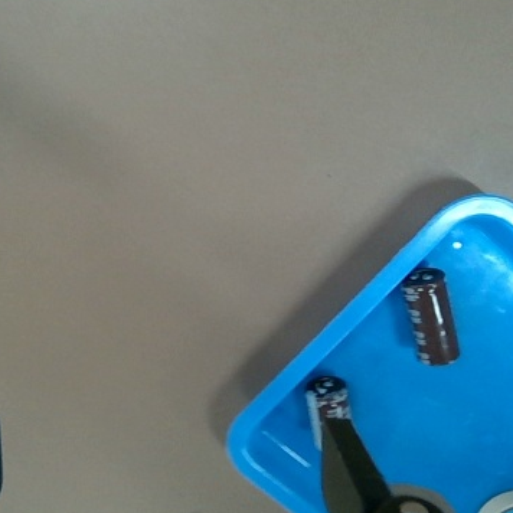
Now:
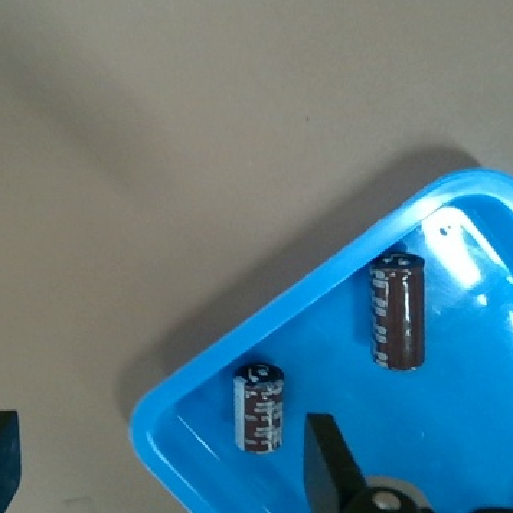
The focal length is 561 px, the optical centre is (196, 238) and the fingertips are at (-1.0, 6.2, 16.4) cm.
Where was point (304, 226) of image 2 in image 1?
[341, 260]
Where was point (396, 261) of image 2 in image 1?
[422, 277]
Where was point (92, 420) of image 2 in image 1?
[192, 446]
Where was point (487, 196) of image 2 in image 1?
[487, 214]
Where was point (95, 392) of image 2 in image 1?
[191, 423]
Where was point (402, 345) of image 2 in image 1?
[440, 344]
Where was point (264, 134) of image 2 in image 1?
[295, 193]
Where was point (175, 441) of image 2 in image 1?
[266, 453]
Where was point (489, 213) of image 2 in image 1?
[492, 228]
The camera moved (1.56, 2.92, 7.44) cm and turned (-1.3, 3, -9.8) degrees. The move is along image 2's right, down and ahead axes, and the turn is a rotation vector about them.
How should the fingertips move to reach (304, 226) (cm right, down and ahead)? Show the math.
In image 1: (341, 260)
Lens distortion: small
Without the rotation = (341, 260) rotated by (1.3, -3, 9.8) degrees = (305, 269)
Disparity in y = 269 − 226 = 43 px
Pixels from centre = 269 − 238 = 31 px
Depth = (focal length × move down − pixels from centre × move ahead) / disparity = (561 × 2.92 − 31 × 7.44) / 43 = (1638.12 − 230.64) / 43 = 1407.48 / 43 = 32.7 cm
Right of the camera = (x − centre x) × depth / focal length = (304 − 196) × 32.7 / 561 = 6.3 cm
Down from the camera = (y − centre y) × depth / focal length = (226 − 238) × 32.7 / 561 = -0.7 cm
Offset = (right, down, depth) − fingertips = (6.3, -0.7, 32.7) − (-1.0, 6.2, 16.4) = (7.3, -6.9, 16.3) cm
Between the fingers? no
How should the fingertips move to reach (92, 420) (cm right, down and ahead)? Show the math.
In image 1: (192, 446)
Lens distortion: small
Without the rotation = (192, 446) rotated by (1.3, -3, 9.8) degrees = (129, 426)
Disparity in x = 129 − 92 = 37 px
Pixels from centre = 129 − 196 = -67 px
Depth = (focal length × move right − pixels from centre × move ahead) / disparity = (561 × 1.56 − (-67) × 7.44) / 37 = (875.16 − (-498.48)) / 37 = 1373.64 / 37 = 37.1 cm
Right of the camera = (x − centre x) × depth / focal length = (92 − 196) × 37.1 / 561 = -6.9 cm
Down from the camera = (y − centre y) × depth / focal length = (420 − 238) × 37.1 / 561 = 12.0 cm
Offset = (right, down, depth) − fingertips = (-6.9, 12.0, 37.1) − (-1.0, 6.2, 16.4) = (-5.9, 5.8, 20.7) cm
Between the fingers? no
